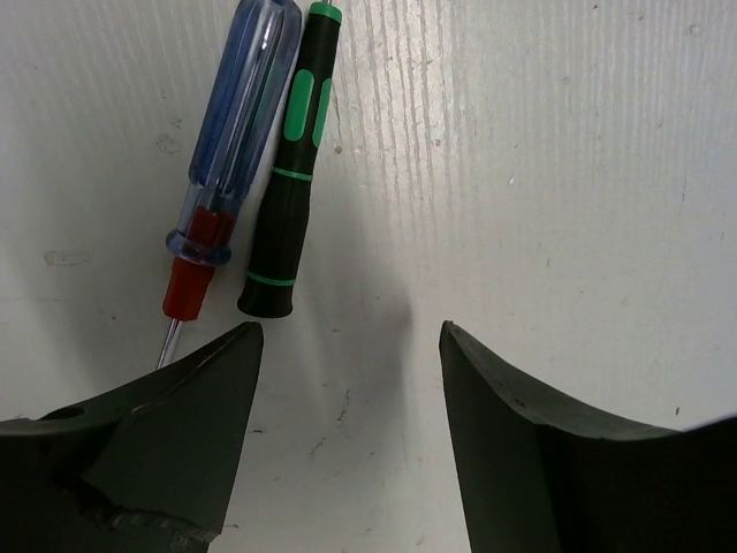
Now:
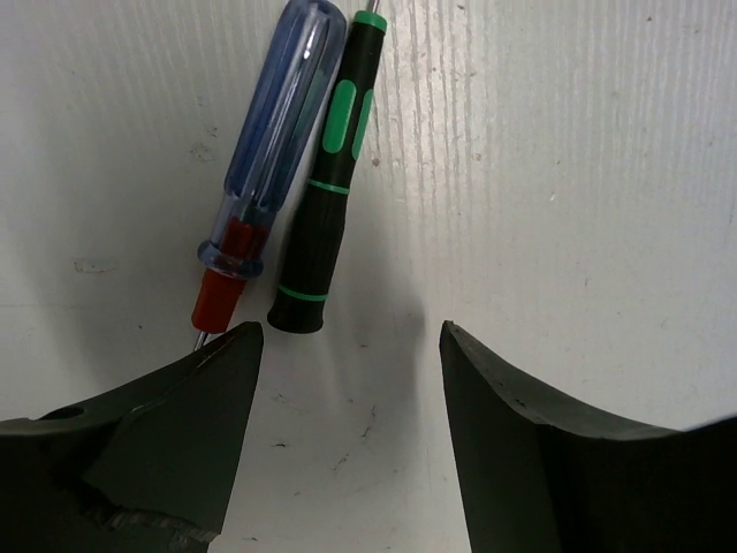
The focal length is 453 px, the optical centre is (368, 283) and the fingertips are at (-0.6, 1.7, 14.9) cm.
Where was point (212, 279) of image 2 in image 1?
[181, 267]
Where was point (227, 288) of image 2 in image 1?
[196, 276]
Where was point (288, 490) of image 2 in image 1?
[267, 476]
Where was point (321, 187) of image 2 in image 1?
[284, 174]
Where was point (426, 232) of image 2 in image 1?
[390, 217]
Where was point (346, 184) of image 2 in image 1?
[308, 171]
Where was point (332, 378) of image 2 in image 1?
[305, 363]
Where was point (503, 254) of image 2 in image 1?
[467, 236]
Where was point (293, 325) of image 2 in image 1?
[262, 310]
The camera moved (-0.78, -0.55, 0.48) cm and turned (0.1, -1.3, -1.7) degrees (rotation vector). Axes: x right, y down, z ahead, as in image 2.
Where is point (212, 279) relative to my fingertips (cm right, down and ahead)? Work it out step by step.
Match in image 1: (181, 267)
Lens distortion: small
Without the rotation = (181, 267) rotated by (-0.1, 1.3, 1.7) degrees = (193, 263)
Disparity in x = 193 - 212 = -19 px
Pixels from centre = 193 - 368 = -175 px
Depth = (focal length * move right - pixels from centre * move ahead) / disparity = (453 * (-0.78) - (-175) * 0.48) / (-19) = (-353.34 - (-84)) / (-19) = -269.34 / (-19) = 14.2 cm
Right of the camera = (x - centre x) * depth / focal length = (212 - 368) * 14.2 / 453 = -4.9 cm
Down from the camera = (y - centre y) * depth / focal length = (279 - 283) * 14.2 / 453 = -0.1 cm
Offset = (right, down, depth) - fingertips = (-4.9, -0.1, 14.2) - (-0.6, 1.7, 14.9) = (-4.3, -1.8, -0.7) cm
If I closed now, would that point be between the fingertips? maybe
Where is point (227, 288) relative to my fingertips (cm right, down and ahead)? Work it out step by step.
Match in image 1: (196, 276)
Lens distortion: small
Without the rotation = (196, 276) rotated by (-0.1, 1.3, 1.7) degrees = (208, 272)
Disparity in x = 208 - 227 = -19 px
Pixels from centre = 208 - 368 = -160 px
Depth = (focal length * move right - pixels from centre * move ahead) / disparity = (453 * (-0.78) - (-160) * 0.48) / (-19) = (-353.34 - (-76.8)) / (-19) = -276.54 / (-19) = 14.6 cm
Right of the camera = (x - centre x) * depth / focal length = (227 - 368) * 14.6 / 453 = -4.5 cm
Down from the camera = (y - centre y) * depth / focal length = (288 - 283) * 14.6 / 453 = 0.2 cm
Offset = (right, down, depth) - fingertips = (-4.5, 0.2, 14.6) - (-0.6, 1.7, 14.9) = (-3.9, -1.5, -0.3) cm
If I closed now, would that point be between the fingertips? maybe
